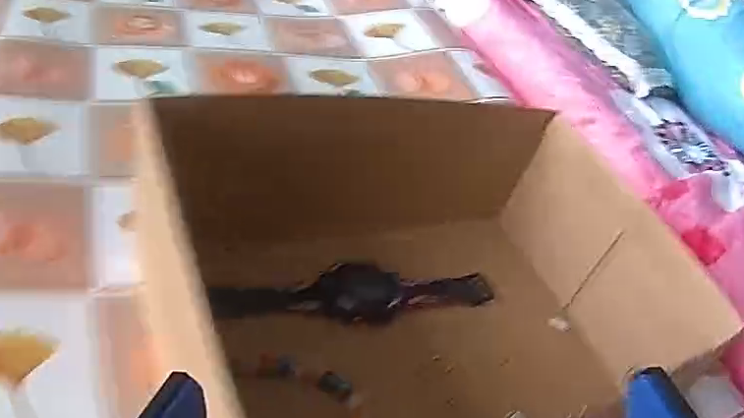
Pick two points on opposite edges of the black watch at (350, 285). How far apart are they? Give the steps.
Physical size ≈ 3.9 cm
Edge pixels: (349, 324), (352, 262)
Size in pixels = √((352 − 349)² + (324 − 262)²) = 62 px
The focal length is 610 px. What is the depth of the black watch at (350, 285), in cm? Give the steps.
Distance = focal length × physical size / size in pixels = 610 × 3.9 / 62 = 38.4 cm
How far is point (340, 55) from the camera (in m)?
0.621
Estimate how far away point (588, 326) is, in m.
0.424
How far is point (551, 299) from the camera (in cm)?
44.4
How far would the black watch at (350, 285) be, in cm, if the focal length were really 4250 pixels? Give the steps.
Distance = focal length × physical size / size in pixels = 4250 × 3.9 / 62 = 267.3 cm
